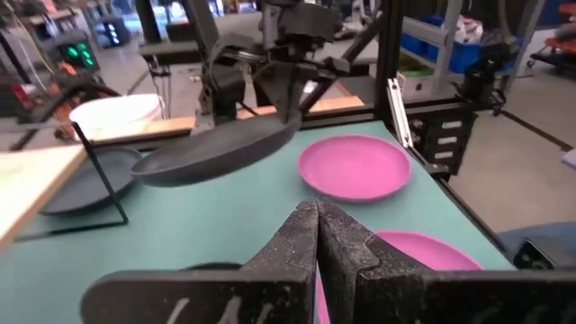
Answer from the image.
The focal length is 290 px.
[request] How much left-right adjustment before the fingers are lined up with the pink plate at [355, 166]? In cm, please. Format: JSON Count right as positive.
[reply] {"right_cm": 10.6}
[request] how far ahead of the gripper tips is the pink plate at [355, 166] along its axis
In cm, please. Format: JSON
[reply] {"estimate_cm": 40.2}
